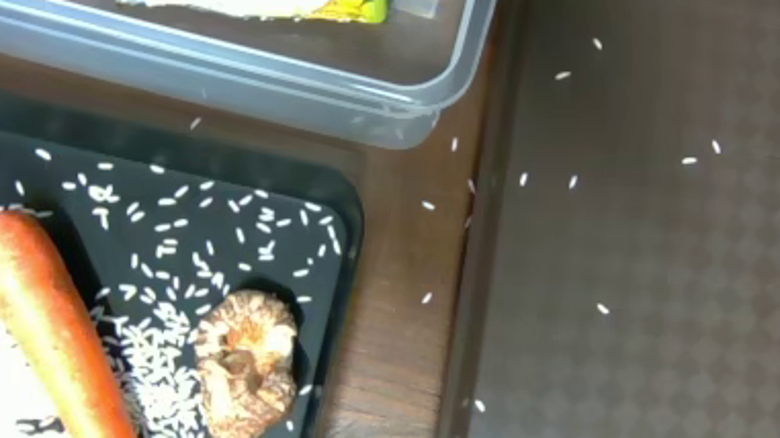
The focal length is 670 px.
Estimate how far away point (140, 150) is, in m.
0.300
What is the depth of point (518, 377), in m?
0.310
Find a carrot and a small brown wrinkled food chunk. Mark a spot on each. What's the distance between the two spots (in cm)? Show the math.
Carrot: pixel (27, 283), depth ≈ 26.5 cm
Small brown wrinkled food chunk: pixel (246, 330), depth ≈ 28.2 cm
Offset in the image plane ≈ 8.5 cm
Depth offset = 28.2 − 26.5 = 1.7 cm
Straight-line distance = √(offset in the image plane² + depth offset²) = √(8.5² + 1.7²) = 8.7 cm
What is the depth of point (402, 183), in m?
0.315
